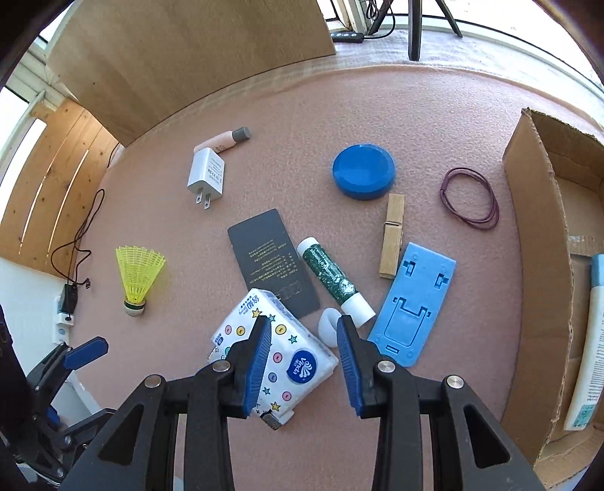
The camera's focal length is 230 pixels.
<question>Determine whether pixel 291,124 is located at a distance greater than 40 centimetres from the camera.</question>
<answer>no</answer>
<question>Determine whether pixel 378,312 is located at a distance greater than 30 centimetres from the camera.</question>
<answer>no</answer>
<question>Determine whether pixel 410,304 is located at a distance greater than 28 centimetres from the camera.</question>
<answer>no</answer>
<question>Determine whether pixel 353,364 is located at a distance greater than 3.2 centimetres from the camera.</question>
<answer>yes</answer>
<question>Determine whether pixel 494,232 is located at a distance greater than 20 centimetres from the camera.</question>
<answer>no</answer>
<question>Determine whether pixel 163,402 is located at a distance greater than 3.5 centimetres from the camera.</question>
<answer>yes</answer>
